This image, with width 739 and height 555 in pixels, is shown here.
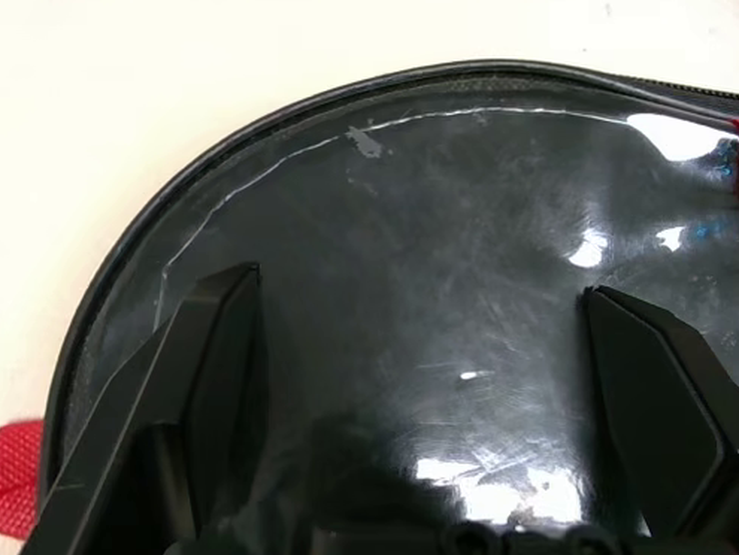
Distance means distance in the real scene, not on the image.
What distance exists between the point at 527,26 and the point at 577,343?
10.7 centimetres

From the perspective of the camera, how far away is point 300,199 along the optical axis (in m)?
0.141

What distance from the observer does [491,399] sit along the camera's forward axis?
0.129 meters

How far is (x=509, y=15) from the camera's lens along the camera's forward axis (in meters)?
0.184

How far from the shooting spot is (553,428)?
5.00 inches

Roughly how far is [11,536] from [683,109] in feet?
0.631

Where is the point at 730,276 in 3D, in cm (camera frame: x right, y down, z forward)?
(8.6, 0.0, 13.9)

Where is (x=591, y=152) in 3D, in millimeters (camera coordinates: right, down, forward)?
(54, -30, 142)

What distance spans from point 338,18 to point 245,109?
43mm

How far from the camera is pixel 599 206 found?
0.140 metres

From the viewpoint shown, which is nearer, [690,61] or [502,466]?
[502,466]

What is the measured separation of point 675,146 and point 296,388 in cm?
10.8

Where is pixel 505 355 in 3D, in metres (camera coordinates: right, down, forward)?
(0.030, 0.017, 0.131)

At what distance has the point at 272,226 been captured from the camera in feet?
0.458

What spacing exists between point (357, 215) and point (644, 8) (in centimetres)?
12.1

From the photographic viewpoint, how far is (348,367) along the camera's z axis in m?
0.131

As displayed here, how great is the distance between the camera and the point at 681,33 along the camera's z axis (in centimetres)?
17.8

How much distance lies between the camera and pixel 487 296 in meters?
0.134

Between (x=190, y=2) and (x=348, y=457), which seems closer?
(x=348, y=457)
